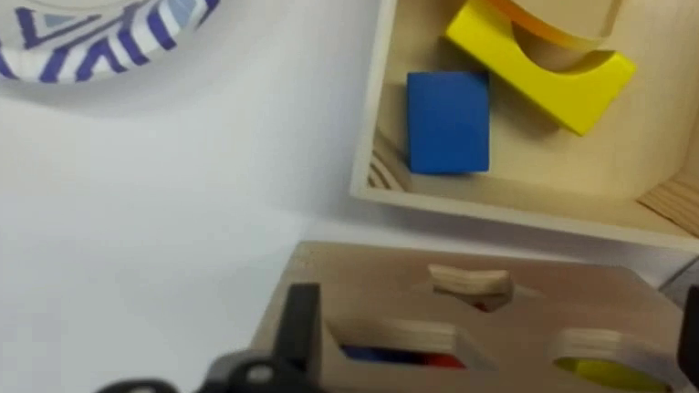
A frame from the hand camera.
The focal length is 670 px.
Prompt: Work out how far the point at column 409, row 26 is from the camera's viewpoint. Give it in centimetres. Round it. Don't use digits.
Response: Twenty-five centimetres

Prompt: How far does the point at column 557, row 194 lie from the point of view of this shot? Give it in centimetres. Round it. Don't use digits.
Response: Twenty-five centimetres

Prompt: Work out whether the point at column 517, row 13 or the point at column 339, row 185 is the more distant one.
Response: The point at column 339, row 185

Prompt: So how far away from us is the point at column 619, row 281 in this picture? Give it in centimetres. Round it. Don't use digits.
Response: Twenty-five centimetres

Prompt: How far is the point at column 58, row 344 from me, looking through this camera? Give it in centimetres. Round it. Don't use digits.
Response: Twenty-nine centimetres

